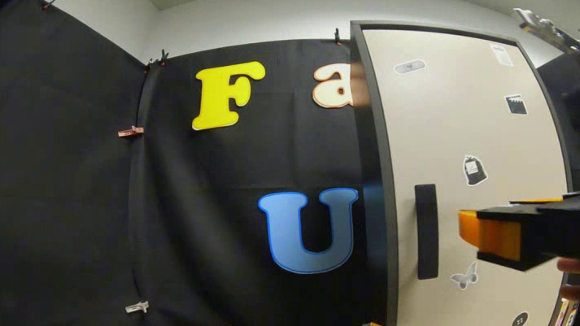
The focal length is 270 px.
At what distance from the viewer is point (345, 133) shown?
878 millimetres

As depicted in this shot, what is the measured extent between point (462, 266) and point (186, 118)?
0.981m

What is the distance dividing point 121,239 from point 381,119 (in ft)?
2.887

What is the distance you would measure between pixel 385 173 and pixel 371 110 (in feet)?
0.380

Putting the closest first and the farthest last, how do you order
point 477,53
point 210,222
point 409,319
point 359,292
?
point 409,319, point 477,53, point 359,292, point 210,222

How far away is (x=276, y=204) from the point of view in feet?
2.724

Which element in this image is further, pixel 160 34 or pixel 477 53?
pixel 160 34

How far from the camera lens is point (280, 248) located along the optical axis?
796 millimetres

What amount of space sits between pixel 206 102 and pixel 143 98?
11.97 inches

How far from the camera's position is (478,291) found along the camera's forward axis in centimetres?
27.7

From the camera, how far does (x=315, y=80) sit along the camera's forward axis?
0.950 m

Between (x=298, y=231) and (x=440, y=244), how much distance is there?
21.45 inches

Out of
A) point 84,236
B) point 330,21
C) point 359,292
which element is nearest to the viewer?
point 84,236

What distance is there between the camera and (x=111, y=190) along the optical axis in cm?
74.2

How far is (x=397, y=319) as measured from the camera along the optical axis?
0.987 ft

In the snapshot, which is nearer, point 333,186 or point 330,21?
point 333,186

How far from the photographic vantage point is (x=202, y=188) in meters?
0.868

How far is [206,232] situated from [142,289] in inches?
14.18

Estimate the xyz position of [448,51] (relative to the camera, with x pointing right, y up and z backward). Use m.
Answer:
(0.281, 0.248, -0.374)

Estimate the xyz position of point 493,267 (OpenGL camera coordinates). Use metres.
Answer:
(0.315, -0.164, -0.278)

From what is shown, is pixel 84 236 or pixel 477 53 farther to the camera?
pixel 84 236

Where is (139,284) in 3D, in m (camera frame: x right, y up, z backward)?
(-0.556, -0.471, -0.729)

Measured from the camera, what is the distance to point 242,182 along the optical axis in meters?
0.858
